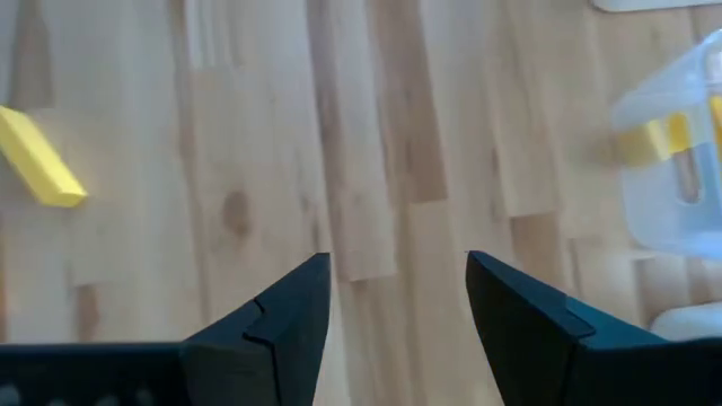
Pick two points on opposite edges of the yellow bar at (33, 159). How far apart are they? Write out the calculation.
Actual size ≈ 2.7 cm
Endpoints: (17, 171), (51, 146)
Size in the image = √((51 − 17)² + (171 − 146)²) = 42 px
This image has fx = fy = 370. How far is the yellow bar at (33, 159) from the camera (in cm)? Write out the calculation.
Distance = focal length × actual size / size in the image = 370 × 2.7 / 42 = 23.8 cm
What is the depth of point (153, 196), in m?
0.254
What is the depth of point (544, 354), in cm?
6.8
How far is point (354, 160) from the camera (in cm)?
26.7
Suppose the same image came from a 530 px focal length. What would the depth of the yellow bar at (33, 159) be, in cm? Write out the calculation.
Distance = focal length × actual size / size in the image = 530 × 2.7 / 42 = 34.1 cm
